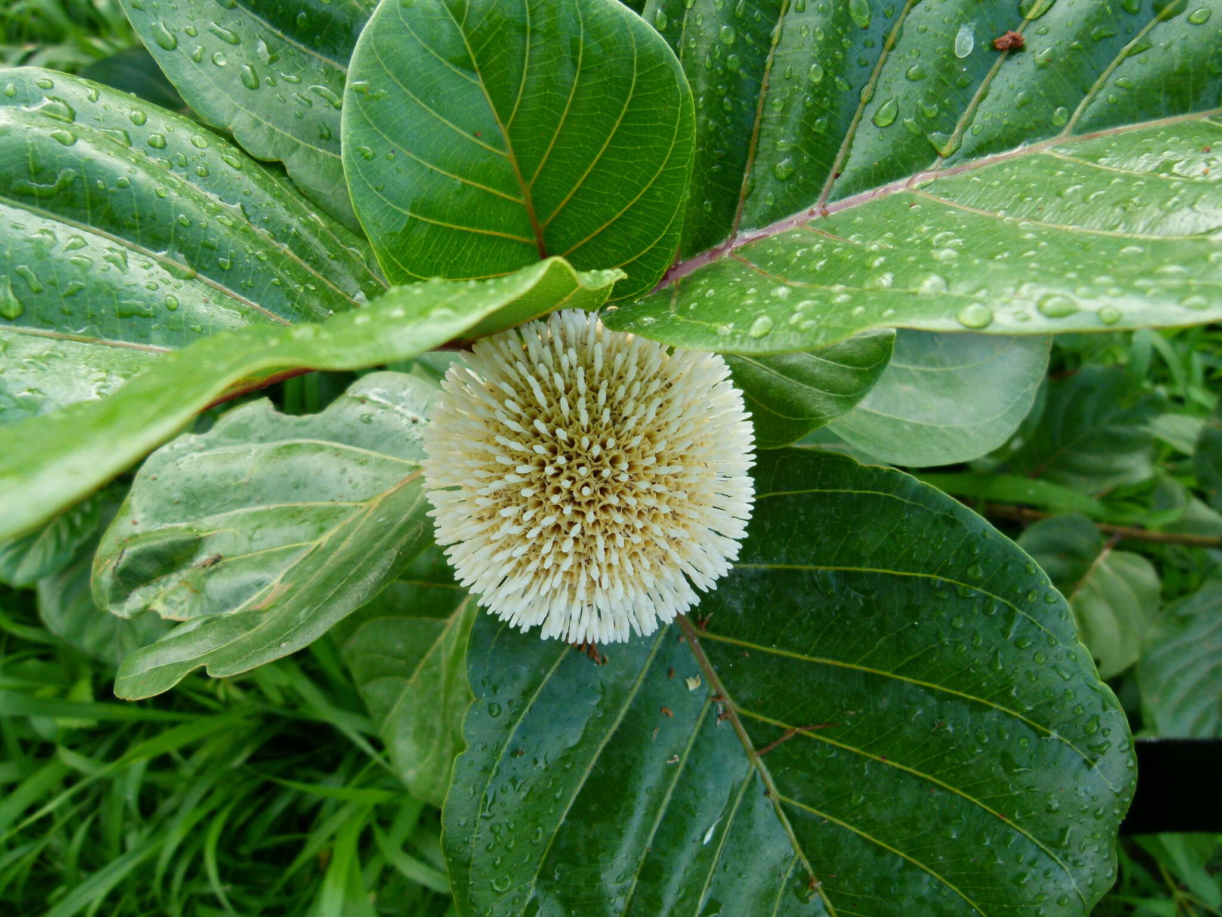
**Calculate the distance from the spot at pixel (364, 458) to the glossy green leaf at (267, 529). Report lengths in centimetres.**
Looks like 2.1 centimetres.

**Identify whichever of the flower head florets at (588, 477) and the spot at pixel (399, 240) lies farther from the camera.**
The flower head florets at (588, 477) is the farther one.

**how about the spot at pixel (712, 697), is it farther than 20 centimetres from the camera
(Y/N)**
N

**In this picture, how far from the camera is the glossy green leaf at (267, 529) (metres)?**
Its depth is about 0.140 metres.

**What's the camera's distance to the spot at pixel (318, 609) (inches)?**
4.6 inches from the camera.

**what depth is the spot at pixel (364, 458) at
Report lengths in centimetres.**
Maybe 15.2 centimetres.

